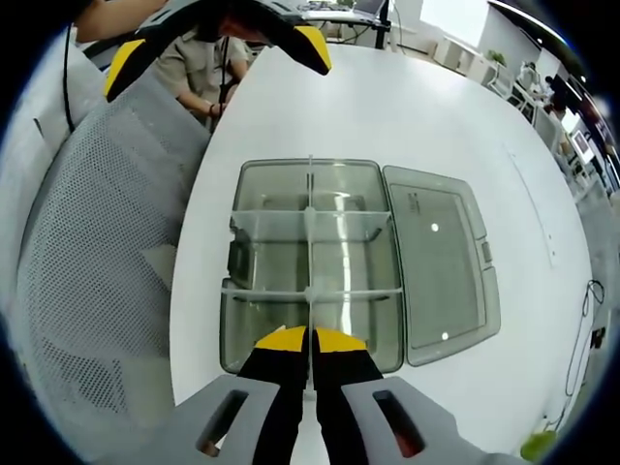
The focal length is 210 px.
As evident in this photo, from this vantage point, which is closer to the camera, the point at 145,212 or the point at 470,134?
the point at 145,212

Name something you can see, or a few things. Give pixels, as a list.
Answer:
- grey mesh chair (87,272)

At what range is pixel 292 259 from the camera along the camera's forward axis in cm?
17.4

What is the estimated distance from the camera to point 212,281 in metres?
0.168

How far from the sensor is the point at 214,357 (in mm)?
141

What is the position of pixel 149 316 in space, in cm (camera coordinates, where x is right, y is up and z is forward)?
(-16.3, -8.0, 14.9)

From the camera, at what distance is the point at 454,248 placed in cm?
15.3

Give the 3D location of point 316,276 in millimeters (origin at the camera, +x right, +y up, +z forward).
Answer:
(5, -33, 168)

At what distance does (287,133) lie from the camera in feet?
0.784

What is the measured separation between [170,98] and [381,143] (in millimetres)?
283

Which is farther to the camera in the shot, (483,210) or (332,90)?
(332,90)

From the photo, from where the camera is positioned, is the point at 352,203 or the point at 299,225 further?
the point at 352,203

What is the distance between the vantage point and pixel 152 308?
0.509 ft

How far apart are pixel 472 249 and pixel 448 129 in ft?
0.785

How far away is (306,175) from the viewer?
0.173 m

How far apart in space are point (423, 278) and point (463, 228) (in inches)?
2.97

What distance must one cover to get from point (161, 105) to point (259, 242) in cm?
21.9

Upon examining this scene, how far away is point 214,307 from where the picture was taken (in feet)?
0.521
